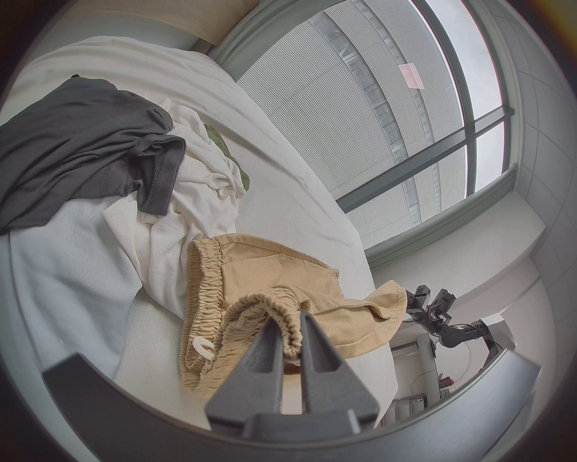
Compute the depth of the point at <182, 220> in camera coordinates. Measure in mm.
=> 136 millimeters.
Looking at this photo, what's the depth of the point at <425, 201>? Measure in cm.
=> 138.4 centimeters.
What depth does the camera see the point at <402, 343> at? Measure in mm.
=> 1624 millimeters.
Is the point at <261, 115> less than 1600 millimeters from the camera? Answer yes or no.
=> Yes.
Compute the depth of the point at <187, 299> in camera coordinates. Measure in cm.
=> 13.4 centimeters.
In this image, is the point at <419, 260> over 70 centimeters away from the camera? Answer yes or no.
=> Yes.
